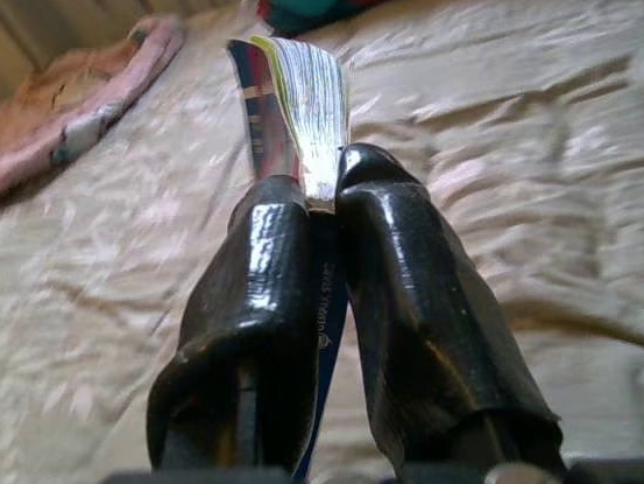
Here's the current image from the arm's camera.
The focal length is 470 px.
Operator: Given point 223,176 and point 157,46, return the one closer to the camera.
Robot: point 223,176
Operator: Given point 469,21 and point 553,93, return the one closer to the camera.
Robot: point 553,93
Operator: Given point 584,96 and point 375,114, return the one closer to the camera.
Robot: point 584,96
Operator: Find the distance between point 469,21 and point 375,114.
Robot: 10.2 inches
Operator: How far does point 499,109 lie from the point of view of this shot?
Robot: 22.1 inches
